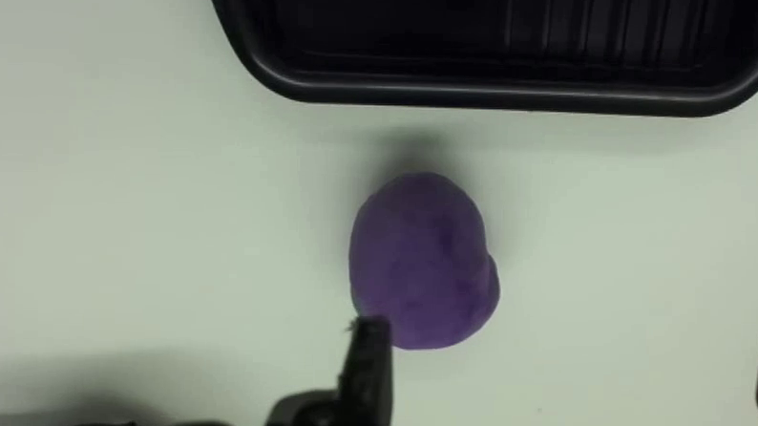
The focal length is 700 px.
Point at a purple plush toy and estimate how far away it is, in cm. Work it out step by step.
Location: (424, 277)
Edges: (395, 179), (442, 346)
Size in pixels = sqrt((442 - 395)^2 + (346 - 179)^2) = 173 px
Physical size: about 7.8 cm
Distance from the camera = focal length * physical size / size in pixels = 700 * 7.8 / 173 = 31.6 cm
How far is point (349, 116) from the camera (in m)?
0.335
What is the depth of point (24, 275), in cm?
36.7
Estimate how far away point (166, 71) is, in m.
0.325
